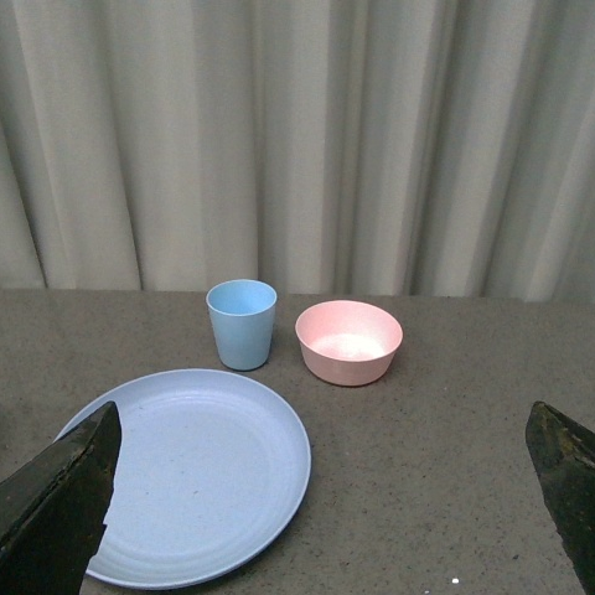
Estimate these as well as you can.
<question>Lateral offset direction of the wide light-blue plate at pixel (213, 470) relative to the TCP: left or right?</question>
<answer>left</answer>
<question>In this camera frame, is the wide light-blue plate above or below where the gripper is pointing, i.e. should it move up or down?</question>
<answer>down</answer>
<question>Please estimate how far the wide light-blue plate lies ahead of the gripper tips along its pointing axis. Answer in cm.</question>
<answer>22.3 centimetres</answer>
